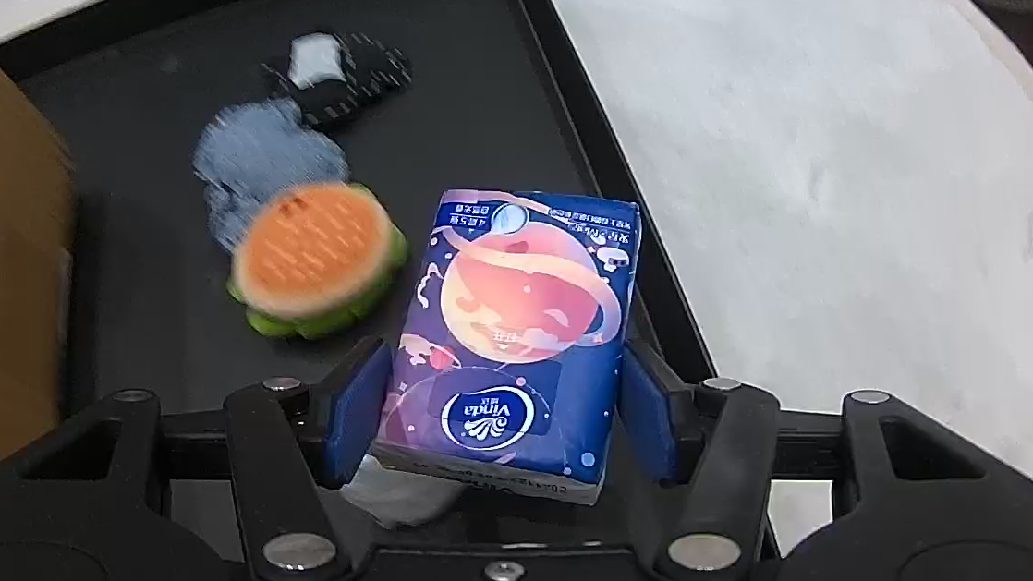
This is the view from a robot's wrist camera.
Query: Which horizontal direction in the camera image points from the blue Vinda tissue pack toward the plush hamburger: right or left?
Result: left
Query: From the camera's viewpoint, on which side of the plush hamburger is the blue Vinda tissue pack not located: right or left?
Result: left
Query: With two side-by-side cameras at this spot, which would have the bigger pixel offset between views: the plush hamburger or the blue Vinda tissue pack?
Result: the blue Vinda tissue pack
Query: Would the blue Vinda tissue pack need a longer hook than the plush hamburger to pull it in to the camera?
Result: no
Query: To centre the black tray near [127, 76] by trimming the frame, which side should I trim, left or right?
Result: right
